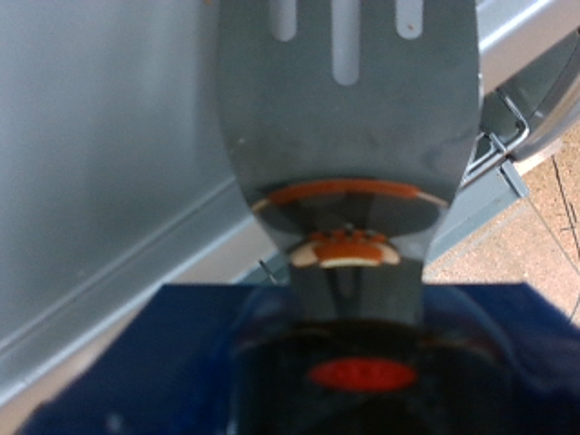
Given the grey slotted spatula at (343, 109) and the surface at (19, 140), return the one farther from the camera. I'd go with the surface at (19, 140).
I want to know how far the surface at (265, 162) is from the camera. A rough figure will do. About 4in.
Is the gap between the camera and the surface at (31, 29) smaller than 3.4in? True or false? False
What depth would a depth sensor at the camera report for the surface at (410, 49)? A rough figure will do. Close to 4in.
